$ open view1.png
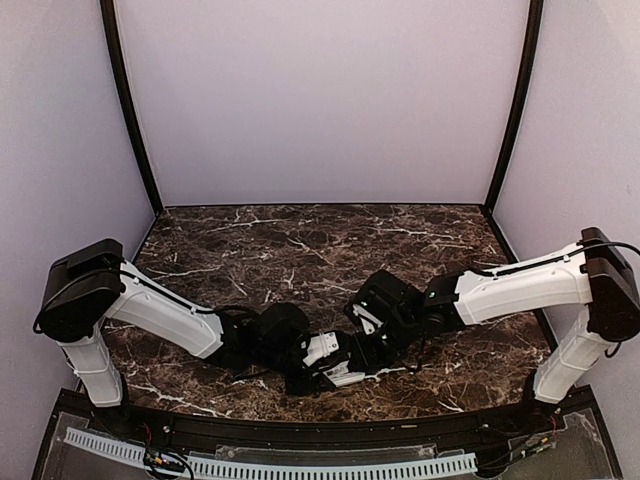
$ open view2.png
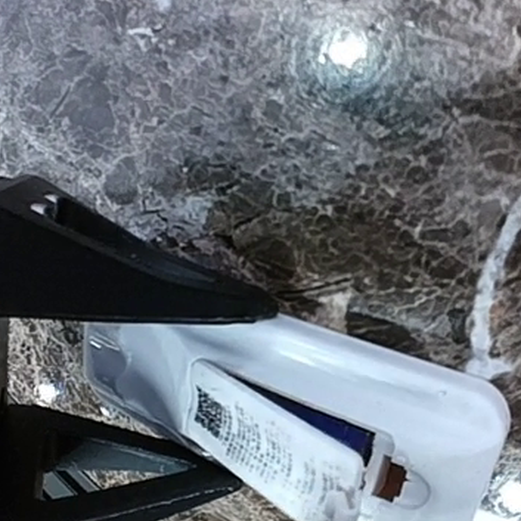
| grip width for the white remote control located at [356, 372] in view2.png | 1.6 inches |
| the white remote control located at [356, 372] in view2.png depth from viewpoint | 4.4 inches |
